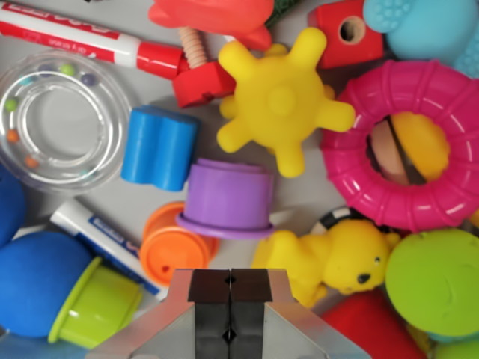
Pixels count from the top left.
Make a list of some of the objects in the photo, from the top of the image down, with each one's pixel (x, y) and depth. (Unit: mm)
- red rubber toy: [245, 20]; 175 mm
- dry erase marker: [26, 23]; 207 mm
- red wooden block: [350, 40]; 199 mm
- blue ball: [44, 68]; 220 mm
- blue ball: [89, 80]; 220 mm
- blue ball: [27, 81]; 222 mm
- red wooden block: [198, 86]; 203 mm
- pink ring toy: [434, 90]; 180 mm
- yellow spiky toy: [280, 97]; 177 mm
- blue plastic block: [161, 142]; 209 mm
- purple stacking cup: [224, 200]; 199 mm
- blue ball: [13, 209]; 220 mm
- dry erase marker: [78, 221]; 240 mm
- orange stacking cup: [167, 247]; 222 mm
- yellow dog toy: [352, 256]; 224 mm
- blue ball: [39, 271]; 211 mm
- green stacking cup: [102, 301]; 222 mm
- red wooden block: [367, 319]; 242 mm

